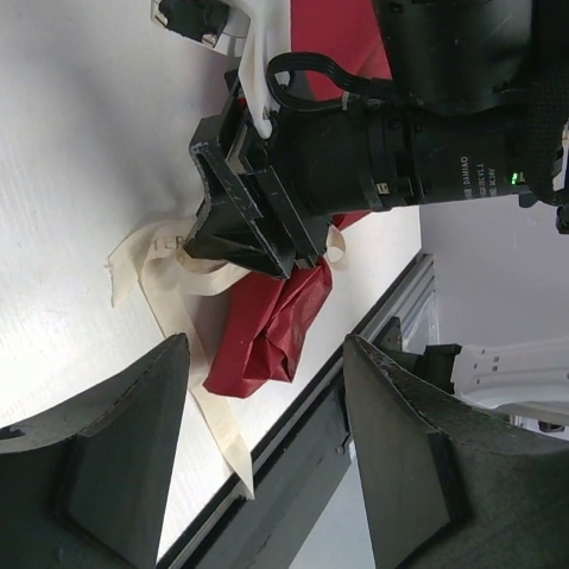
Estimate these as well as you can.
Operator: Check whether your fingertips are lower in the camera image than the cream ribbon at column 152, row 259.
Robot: yes
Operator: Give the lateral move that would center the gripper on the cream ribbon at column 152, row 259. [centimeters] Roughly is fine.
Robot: 8 cm left
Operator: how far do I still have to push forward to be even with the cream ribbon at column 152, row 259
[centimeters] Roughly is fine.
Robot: 14 cm
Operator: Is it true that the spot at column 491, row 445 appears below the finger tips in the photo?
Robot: yes
